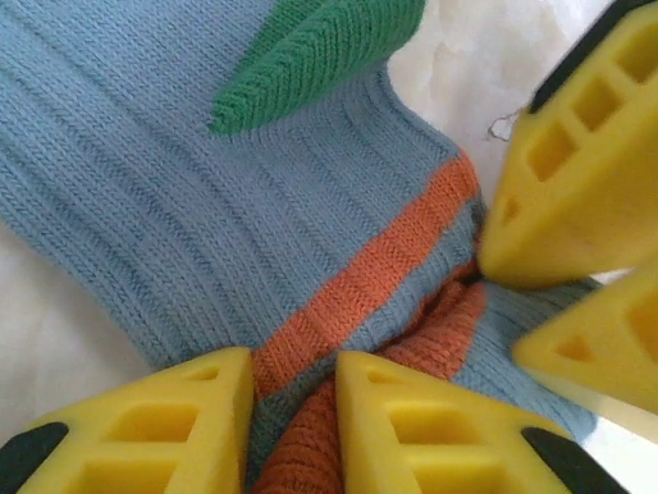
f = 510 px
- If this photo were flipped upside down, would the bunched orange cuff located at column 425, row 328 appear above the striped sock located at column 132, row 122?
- yes
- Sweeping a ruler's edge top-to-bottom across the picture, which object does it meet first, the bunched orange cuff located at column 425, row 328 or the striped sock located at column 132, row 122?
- the striped sock
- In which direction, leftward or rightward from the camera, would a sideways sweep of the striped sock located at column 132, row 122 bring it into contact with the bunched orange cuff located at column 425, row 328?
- rightward
